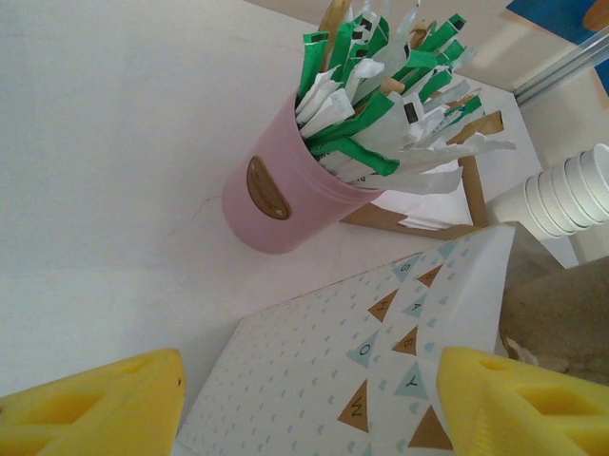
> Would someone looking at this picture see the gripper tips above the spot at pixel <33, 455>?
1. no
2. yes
2. yes
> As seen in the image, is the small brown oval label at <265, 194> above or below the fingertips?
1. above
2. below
1. above
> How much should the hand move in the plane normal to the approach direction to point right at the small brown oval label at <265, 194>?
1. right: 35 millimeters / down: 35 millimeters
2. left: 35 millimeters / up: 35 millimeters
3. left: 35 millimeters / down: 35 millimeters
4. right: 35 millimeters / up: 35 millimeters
3. left: 35 millimeters / down: 35 millimeters
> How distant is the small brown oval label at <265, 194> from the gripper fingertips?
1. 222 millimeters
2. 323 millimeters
1. 222 millimeters
